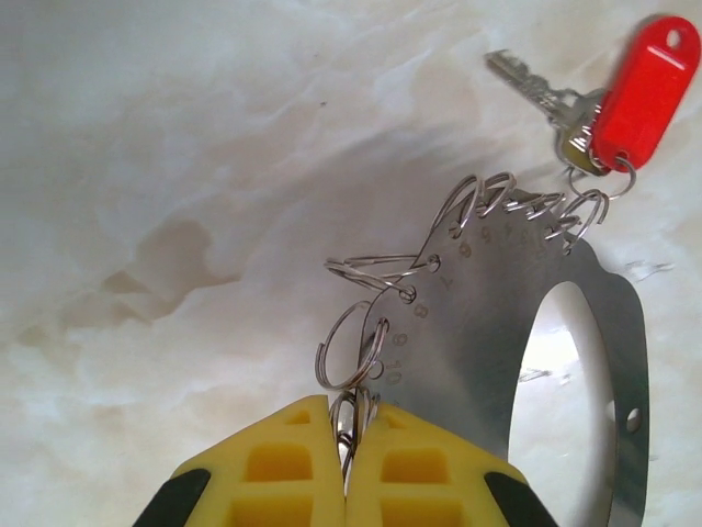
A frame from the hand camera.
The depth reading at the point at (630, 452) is 152 mm.
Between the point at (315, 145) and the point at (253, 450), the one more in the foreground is the point at (253, 450).
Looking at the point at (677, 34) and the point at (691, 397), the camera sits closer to the point at (677, 34).
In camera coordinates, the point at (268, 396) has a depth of 151 mm.
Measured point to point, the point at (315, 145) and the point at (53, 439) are 139 mm apart.
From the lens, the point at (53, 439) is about 153 mm away.
